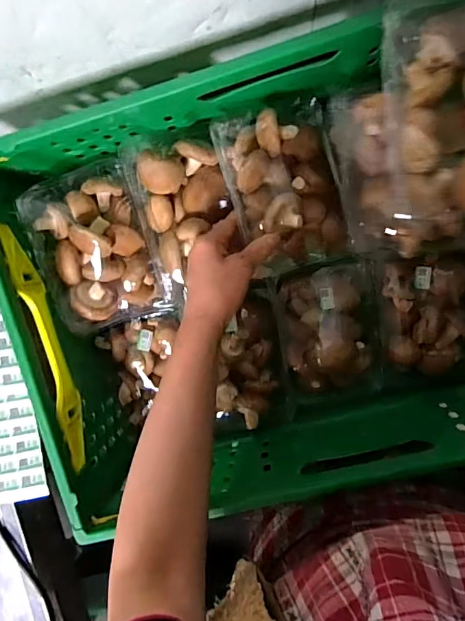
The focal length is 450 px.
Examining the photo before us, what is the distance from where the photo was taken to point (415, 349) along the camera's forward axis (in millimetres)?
538

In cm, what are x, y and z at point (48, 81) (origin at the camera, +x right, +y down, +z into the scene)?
(-17.2, -21.3, 41.8)

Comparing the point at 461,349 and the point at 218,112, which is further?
the point at 461,349

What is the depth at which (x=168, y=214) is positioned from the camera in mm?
471

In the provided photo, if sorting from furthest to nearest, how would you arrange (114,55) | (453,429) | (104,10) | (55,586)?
(55,586)
(453,429)
(114,55)
(104,10)

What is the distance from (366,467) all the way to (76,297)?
352mm

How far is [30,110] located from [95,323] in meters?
0.231

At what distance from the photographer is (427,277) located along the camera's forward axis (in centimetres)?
51.2

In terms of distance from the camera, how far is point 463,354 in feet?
1.773

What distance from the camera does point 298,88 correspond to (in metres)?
0.471

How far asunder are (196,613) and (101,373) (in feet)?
1.033

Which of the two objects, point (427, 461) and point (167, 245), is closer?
point (427, 461)

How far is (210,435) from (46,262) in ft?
0.916

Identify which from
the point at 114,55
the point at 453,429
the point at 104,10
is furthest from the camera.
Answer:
the point at 453,429

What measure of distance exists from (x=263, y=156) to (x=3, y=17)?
233mm

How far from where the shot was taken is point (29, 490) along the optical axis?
49.8cm

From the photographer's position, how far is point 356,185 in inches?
17.89

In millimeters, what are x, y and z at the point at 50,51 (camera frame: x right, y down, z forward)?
(-152, -215, 373)

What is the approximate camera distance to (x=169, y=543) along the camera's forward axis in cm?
33.6

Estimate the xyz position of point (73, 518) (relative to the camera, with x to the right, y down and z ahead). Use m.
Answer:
(-0.155, 0.203, 0.436)

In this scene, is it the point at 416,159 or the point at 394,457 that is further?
the point at 394,457

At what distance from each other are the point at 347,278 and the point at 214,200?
0.193 metres

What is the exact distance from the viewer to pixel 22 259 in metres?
0.459
